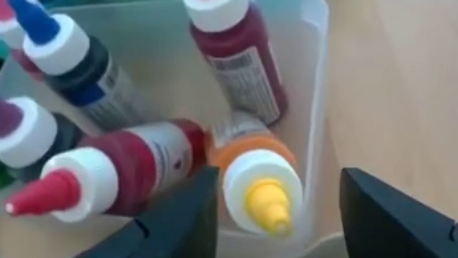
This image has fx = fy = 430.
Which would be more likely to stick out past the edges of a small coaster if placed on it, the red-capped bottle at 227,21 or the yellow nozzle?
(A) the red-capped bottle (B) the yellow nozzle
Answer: A
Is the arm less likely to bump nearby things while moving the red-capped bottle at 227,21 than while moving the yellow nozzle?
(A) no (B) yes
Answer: A
